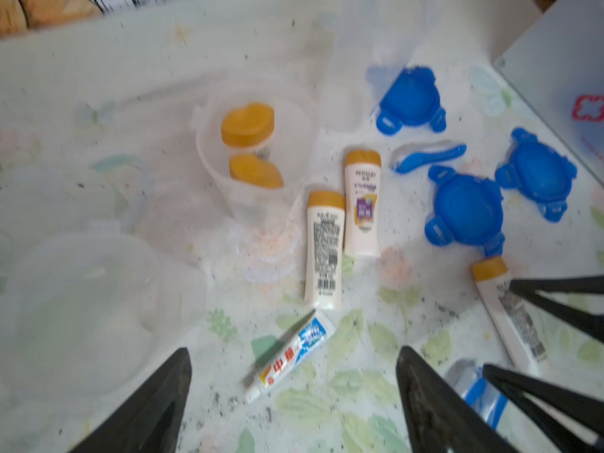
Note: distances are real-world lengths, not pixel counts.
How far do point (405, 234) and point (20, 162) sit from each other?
1.438 feet

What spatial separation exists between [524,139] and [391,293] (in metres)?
0.29

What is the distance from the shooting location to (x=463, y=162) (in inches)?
13.75

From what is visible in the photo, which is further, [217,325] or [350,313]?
[350,313]

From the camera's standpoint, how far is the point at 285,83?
0.34m

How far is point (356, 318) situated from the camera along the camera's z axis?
0.928 feet

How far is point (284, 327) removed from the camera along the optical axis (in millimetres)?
270

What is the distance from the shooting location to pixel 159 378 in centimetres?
7.7

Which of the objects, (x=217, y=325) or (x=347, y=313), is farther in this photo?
(x=347, y=313)

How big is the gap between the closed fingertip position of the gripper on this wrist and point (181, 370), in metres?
0.04

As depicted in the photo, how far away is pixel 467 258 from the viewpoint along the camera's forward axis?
1.047 ft

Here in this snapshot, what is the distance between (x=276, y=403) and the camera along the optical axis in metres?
0.25

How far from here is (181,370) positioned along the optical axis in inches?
3.44

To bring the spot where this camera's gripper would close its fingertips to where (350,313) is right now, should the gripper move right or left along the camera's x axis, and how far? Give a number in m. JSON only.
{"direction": "right", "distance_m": 0.055}

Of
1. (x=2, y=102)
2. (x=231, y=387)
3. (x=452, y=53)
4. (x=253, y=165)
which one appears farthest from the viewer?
(x=452, y=53)

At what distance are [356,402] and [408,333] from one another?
0.09 meters

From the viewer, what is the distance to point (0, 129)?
269mm

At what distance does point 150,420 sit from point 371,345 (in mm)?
249

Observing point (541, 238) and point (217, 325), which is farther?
point (541, 238)

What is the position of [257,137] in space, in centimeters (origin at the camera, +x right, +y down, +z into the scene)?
(-3.3, -6.1, 18.4)

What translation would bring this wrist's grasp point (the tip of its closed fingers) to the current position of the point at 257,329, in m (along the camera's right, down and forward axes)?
(-0.045, 0.052, 0.169)

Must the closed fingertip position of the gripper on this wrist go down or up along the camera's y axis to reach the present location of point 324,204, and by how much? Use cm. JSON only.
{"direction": "up", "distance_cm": 7.1}

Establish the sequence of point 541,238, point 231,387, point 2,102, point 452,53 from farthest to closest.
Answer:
point 452,53 → point 541,238 → point 2,102 → point 231,387

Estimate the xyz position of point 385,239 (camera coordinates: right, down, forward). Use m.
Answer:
(0.101, 0.014, 0.309)

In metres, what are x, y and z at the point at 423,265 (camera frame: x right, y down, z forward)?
(0.145, 0.043, 0.308)

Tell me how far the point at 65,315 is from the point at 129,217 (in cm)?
10.3

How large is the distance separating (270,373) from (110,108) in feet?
1.09
